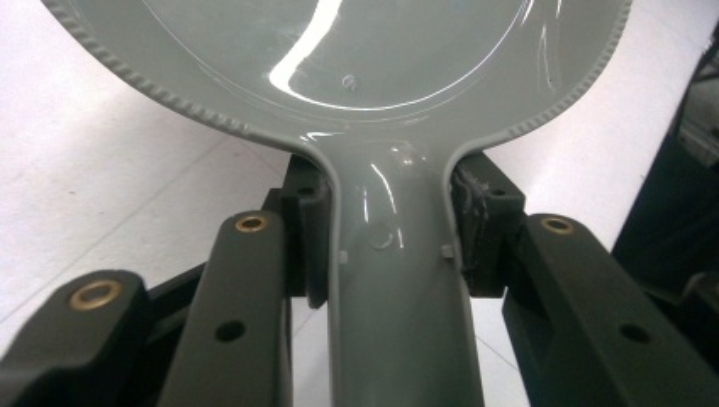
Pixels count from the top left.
When the surface at (295,268) and the surface at (614,183) are compared by distance to the camera, the closer is the surface at (295,268).
The distance between the lens and the surface at (636,187) is 22.5 cm.
Ranking the surface at (319,345) and the surface at (373,377) by depth, the farther comes out as the surface at (319,345).
